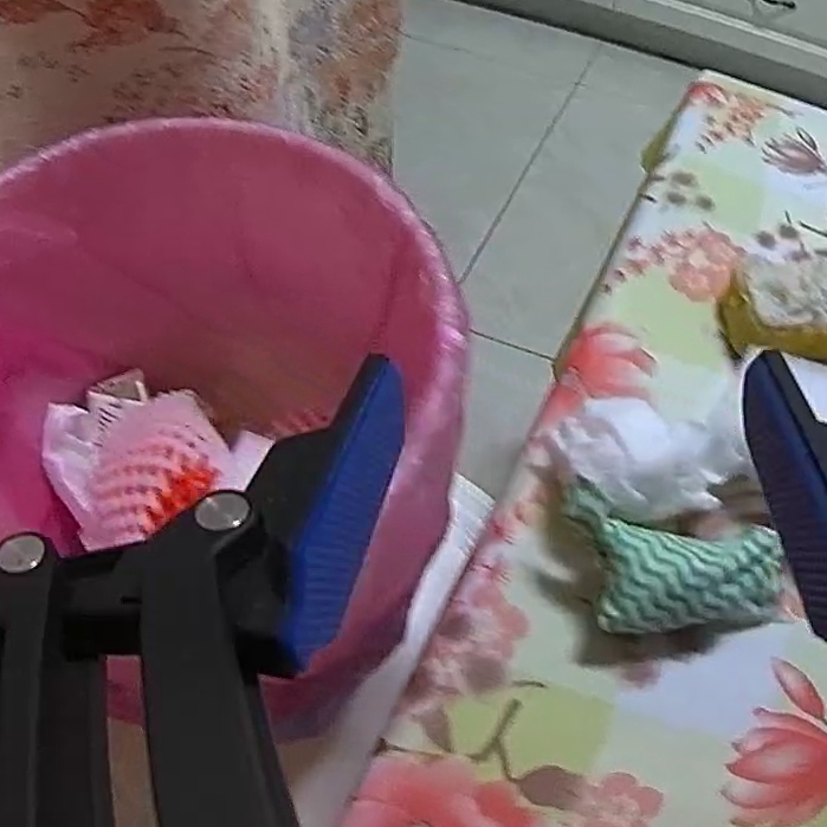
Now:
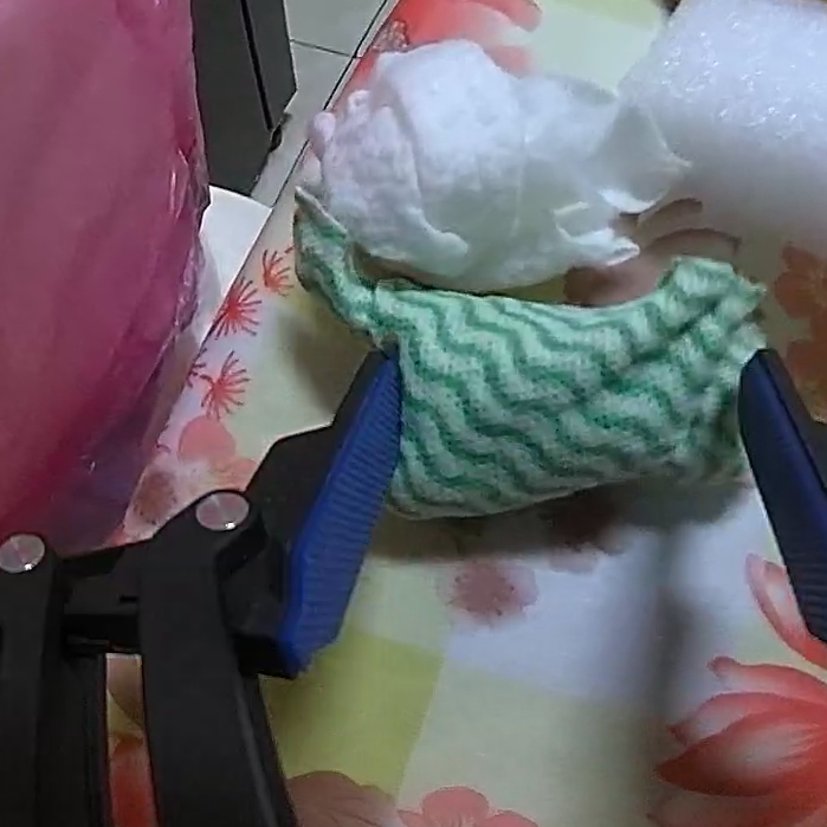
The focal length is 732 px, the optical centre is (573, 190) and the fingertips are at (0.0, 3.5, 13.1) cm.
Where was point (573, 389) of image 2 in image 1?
[710, 580]
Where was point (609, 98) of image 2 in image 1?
[707, 429]
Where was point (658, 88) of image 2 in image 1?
[729, 421]
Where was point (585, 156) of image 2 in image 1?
[697, 457]
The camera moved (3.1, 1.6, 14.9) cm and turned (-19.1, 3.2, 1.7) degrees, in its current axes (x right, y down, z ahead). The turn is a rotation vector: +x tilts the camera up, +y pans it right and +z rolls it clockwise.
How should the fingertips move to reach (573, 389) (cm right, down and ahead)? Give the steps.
In image 1: (710, 580)
Lens distortion: too large to triangulate
Estimated depth ≈ 11.5 cm
Right of the camera = (x - centre x) · depth / focal length = (573 - 573) · 11.5 / 732 = 0.0 cm
Down from the camera = (y - centre y) · depth / focal length = (389 - 190) · 11.5 / 732 = 3.1 cm
Offset = (right, down, depth) - fingertips = (0.0, 3.1, 11.5) - (0.0, 3.5, 13.1) = (0.0, -0.4, -1.6) cm
If I closed now, would that point be between the fingertips? yes
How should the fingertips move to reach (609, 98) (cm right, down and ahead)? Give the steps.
In image 1: (707, 429)
Lens distortion: too large to triangulate
Estimated depth ≈ 14.1 cm
Right of the camera = (x - centre x) · depth / focal length = (609 - 573) · 14.1 / 732 = 0.7 cm
Down from the camera = (y - centre y) · depth / focal length = (98 - 190) · 14.1 / 732 = -1.8 cm
Offset = (right, down, depth) - fingertips = (0.7, -1.8, 14.1) - (0.0, 3.5, 13.1) = (0.7, -5.3, 1.0) cm
If I closed now, would that point be between the fingertips? no
